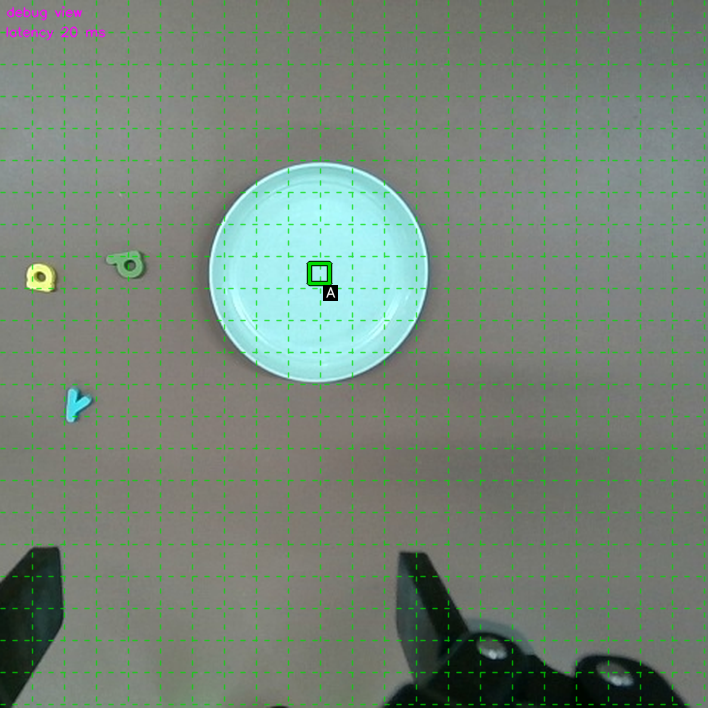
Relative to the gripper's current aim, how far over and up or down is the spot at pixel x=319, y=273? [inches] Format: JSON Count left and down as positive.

{"left_in": -2.3, "down_in": -3.7}

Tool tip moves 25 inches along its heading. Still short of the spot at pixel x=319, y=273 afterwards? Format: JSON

{"value": false}

